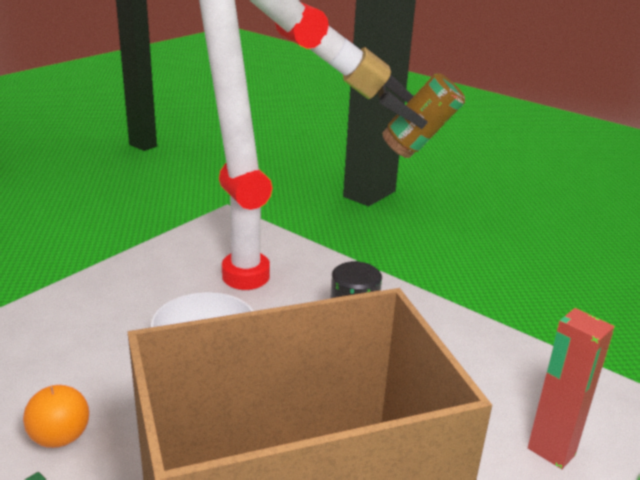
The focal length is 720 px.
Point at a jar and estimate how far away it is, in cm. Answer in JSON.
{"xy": [428, 107], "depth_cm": 120.7}
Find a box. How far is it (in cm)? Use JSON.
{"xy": [569, 386], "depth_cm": 82.6}
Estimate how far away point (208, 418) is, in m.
0.799
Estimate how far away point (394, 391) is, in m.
0.844
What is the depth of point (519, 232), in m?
3.376
